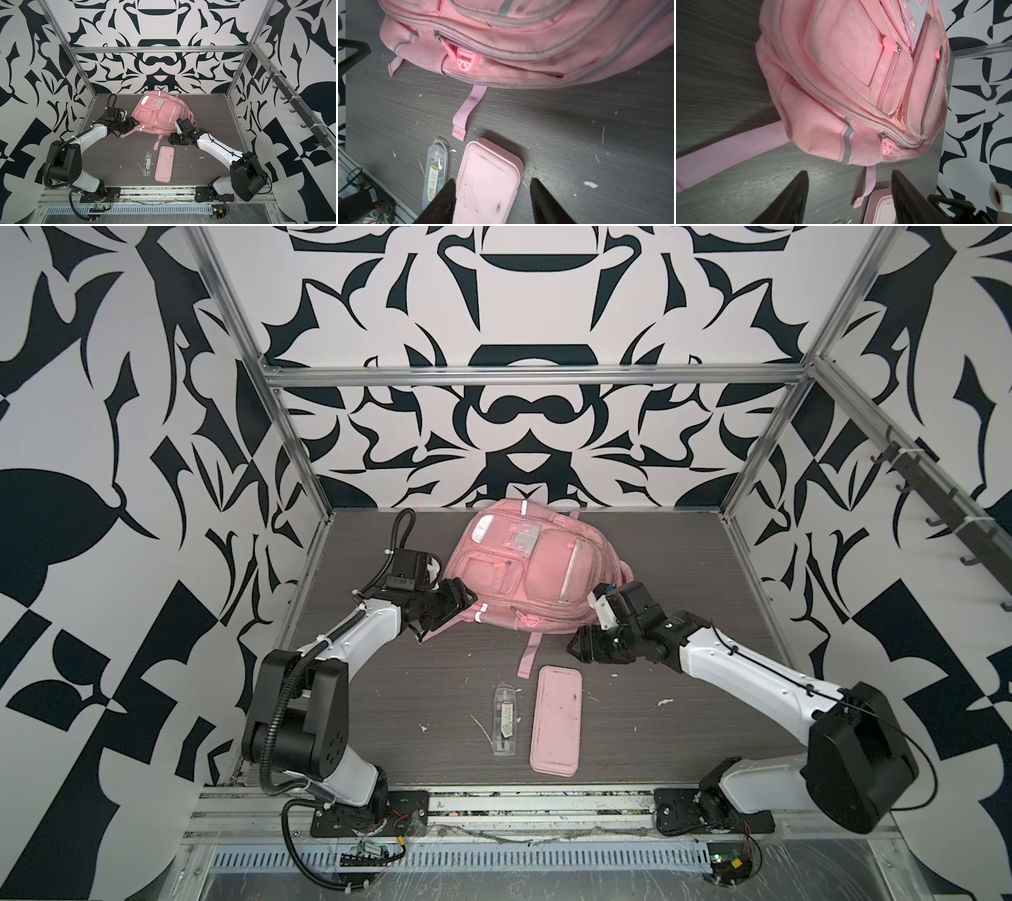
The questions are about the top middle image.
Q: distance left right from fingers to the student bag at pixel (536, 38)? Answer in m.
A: 0.044 right
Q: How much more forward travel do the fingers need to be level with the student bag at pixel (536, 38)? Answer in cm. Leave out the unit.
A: 8.3
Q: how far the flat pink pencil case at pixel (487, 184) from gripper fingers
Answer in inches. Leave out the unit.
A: 3.5
